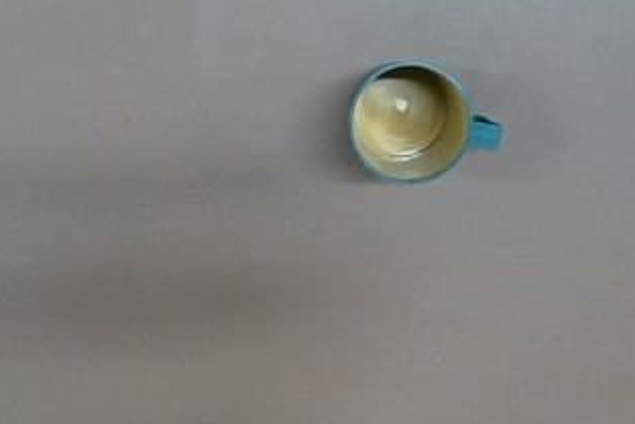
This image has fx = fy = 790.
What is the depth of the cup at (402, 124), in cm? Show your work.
True span ≈ 9.2 cm
Opposite edges: (354, 148), (464, 95)
Span in pixels = √((464 - 354)² + (148 - 95)²) = 122 px
Depth = focal length · true span / span in pixels = 790 · 9.2 / 122 = 59.6 cm
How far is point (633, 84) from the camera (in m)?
0.610
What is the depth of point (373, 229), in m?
0.641
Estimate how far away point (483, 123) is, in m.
0.607
